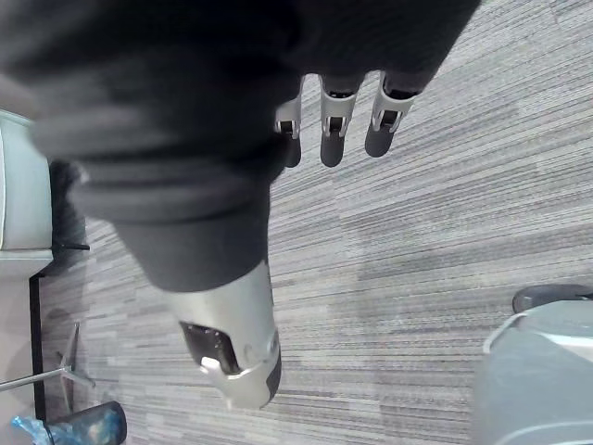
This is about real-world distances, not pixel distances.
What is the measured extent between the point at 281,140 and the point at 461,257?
1.794 feet

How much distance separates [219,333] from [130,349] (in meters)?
1.187

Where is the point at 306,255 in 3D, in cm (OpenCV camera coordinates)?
(3.8, 5.4, 66.8)

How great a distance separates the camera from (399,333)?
549mm

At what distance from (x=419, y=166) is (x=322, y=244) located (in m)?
0.258

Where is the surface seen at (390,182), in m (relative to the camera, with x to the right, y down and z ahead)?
(0.210, -0.106, 0.584)

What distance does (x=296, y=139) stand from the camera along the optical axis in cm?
13.8

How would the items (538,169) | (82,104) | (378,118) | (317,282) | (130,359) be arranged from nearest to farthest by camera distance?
(82,104), (378,118), (538,169), (317,282), (130,359)

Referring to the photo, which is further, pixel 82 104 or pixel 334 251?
pixel 334 251

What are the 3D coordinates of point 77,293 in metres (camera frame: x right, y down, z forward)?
(-1.009, 0.288, 1.312)

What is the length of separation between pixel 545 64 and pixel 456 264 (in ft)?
1.236

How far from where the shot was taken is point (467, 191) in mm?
513

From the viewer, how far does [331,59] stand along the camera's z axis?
0.062m

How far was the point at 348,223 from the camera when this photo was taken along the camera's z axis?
61.9cm

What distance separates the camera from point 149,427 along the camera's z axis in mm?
915

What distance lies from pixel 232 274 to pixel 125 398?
1.254 meters

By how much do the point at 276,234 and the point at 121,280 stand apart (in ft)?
2.544

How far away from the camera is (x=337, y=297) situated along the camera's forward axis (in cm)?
61.7

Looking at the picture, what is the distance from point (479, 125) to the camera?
51.4 centimetres

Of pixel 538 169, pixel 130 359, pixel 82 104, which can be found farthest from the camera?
pixel 130 359

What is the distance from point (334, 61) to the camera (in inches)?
2.47

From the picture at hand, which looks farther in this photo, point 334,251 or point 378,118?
point 334,251

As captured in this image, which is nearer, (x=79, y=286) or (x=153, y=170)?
(x=153, y=170)
